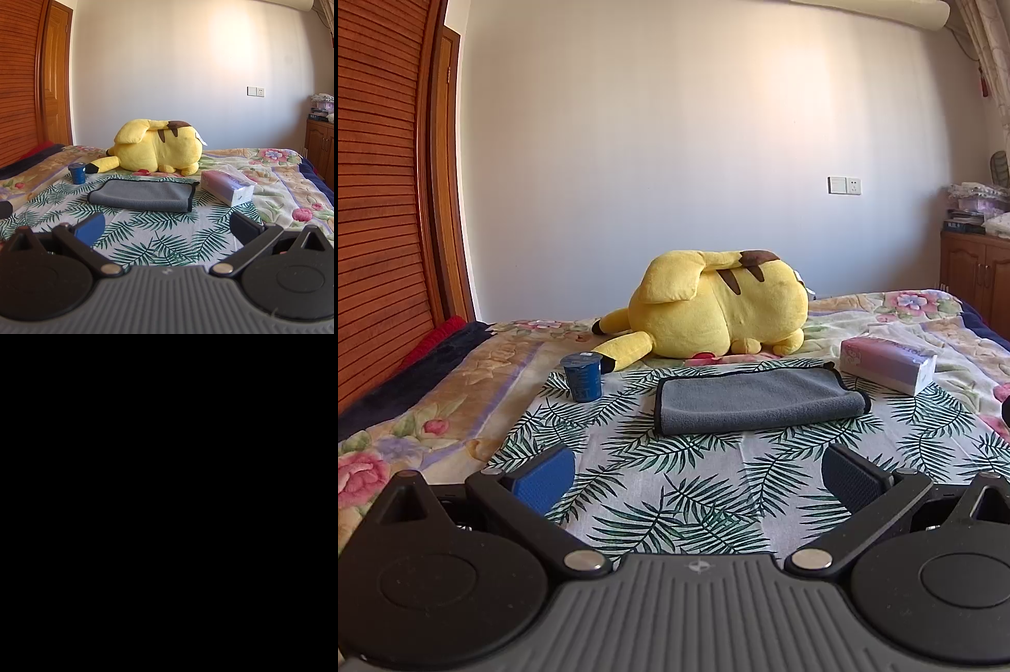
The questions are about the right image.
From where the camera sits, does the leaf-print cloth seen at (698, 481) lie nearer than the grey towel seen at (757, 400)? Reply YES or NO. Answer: YES
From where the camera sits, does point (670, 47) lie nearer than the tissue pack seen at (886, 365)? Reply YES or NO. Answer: NO
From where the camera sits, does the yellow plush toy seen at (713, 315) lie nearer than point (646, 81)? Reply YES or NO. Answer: YES
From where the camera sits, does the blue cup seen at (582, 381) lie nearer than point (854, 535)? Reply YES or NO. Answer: NO
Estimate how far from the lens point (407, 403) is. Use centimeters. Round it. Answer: 55 cm
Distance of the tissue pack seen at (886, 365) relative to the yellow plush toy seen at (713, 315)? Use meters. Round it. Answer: 0.35 m
